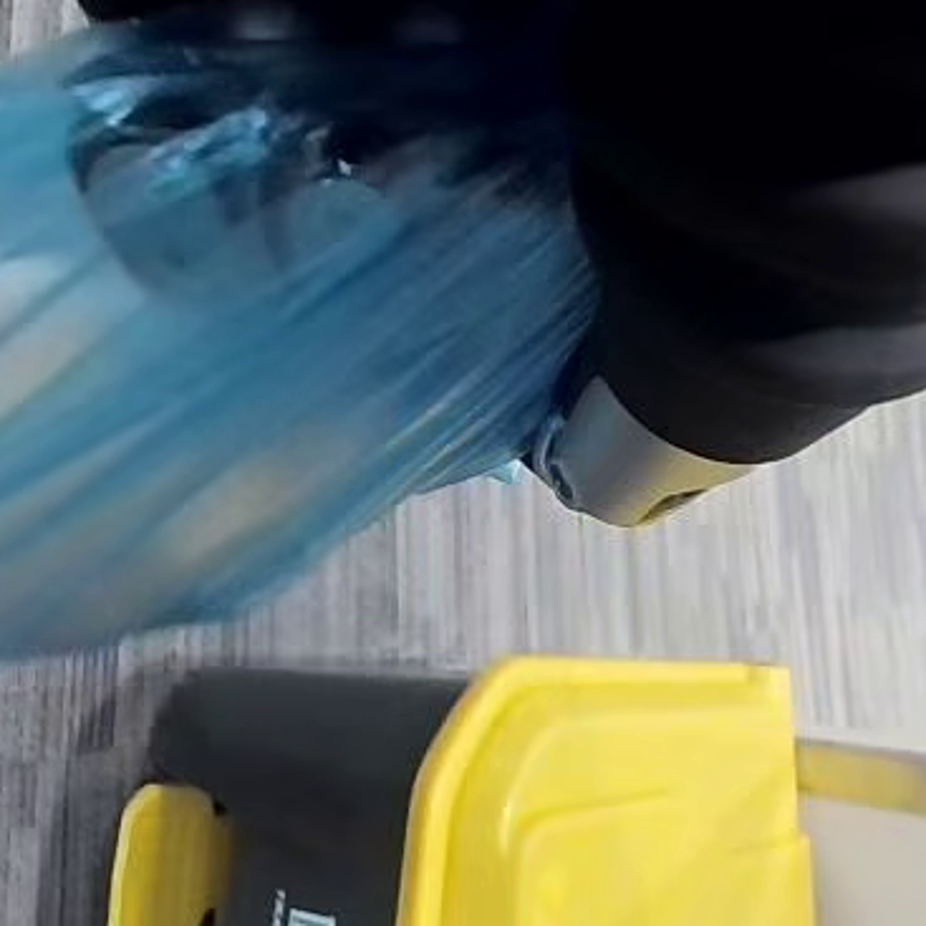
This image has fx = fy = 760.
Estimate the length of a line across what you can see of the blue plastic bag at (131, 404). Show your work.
True span: about 7.1 cm
Edges: (56, 49), (177, 622)
Span in the image = sqrt((177 - 56)^2 + (622 - 49)^2) = 586 px
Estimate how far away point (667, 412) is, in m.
0.093
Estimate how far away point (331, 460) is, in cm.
9.9
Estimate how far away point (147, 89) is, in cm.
7.9
